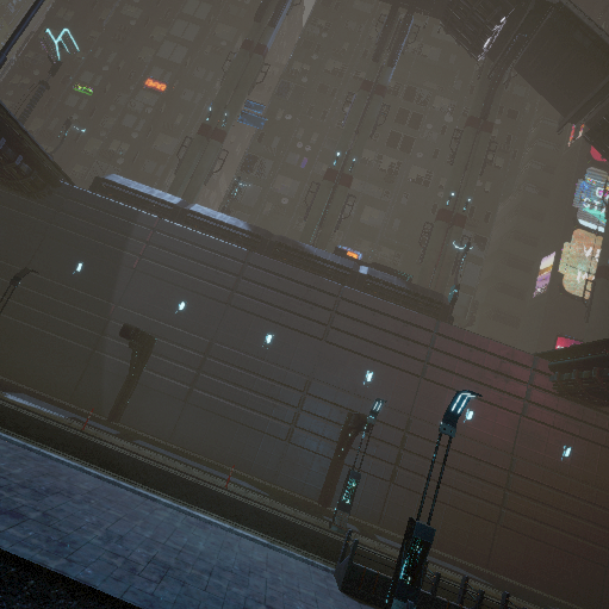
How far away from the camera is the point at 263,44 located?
108ft

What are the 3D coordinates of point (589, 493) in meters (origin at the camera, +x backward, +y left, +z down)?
(-21.06, -15.44, 10.34)

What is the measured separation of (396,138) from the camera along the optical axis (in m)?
39.9

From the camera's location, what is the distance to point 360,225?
121ft

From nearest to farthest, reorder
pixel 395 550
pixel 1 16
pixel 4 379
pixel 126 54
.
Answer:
1. pixel 395 550
2. pixel 4 379
3. pixel 126 54
4. pixel 1 16

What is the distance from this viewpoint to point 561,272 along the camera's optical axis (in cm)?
3598

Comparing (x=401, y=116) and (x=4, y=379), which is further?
(x=401, y=116)

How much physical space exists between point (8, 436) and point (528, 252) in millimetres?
43680

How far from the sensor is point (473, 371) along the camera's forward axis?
22.4 m

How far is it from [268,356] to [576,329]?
95.3 feet

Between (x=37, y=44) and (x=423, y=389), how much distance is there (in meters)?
48.1

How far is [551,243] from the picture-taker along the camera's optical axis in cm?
3833

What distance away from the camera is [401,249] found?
36.9m

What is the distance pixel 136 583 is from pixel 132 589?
0.22 metres

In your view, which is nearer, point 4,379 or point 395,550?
point 395,550

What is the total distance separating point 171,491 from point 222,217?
17.2 m

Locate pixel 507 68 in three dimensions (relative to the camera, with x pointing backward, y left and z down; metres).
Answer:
(-33.20, -16.73, -19.52)

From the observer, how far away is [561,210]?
38827 millimetres

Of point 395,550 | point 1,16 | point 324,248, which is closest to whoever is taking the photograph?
point 395,550

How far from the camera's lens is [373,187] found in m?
39.1

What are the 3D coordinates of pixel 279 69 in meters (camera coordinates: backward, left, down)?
(-52.24, 3.48, -31.37)

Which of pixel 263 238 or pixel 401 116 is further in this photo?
pixel 401 116

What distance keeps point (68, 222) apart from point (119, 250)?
3739 millimetres
